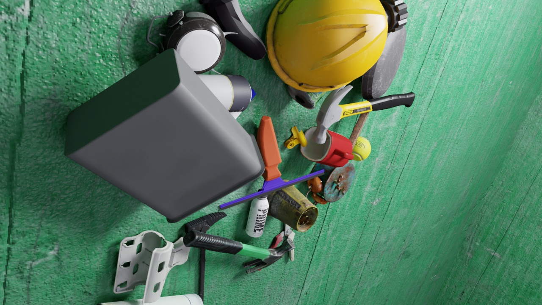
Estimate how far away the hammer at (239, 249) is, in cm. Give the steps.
Opposite edges: (183, 240), (293, 249)
True size across the view ≈ 24.6 cm
Size in the image = sqrt((293 - 183)^2 + (249 - 240)^2) = 110 px
Focal length ≈ 390 px
Depth = focal length * true size / size in the image = 390 * 24.6 / 110 = 87.2 cm
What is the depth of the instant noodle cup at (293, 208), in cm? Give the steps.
Opposite edges: (273, 192), (309, 228)
True size across the view ≈ 12.0 cm
Size in the image = sqrt((309 - 273)^2 + (228 - 192)^2) = 51 px
Depth = focal length * true size / size in the image = 390 * 12.0 / 51 = 91.8 cm
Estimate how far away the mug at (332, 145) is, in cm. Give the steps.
Opposite edges: (304, 135), (352, 149)
True size across the view ≈ 11.8 cm
Size in the image = sqrt((352 - 304)^2 + (149 - 135)^2) = 50 px
Depth = focal length * true size / size in the image = 390 * 11.8 / 50 = 92.0 cm
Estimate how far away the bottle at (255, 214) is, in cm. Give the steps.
Opposite edges: (262, 196), (253, 237)
True size across the view ≈ 9.7 cm
Size in the image = sqrt((262 - 253)^2 + (237 - 196)^2) = 42 px
Depth = focal length * true size / size in the image = 390 * 9.7 / 42 = 90.1 cm
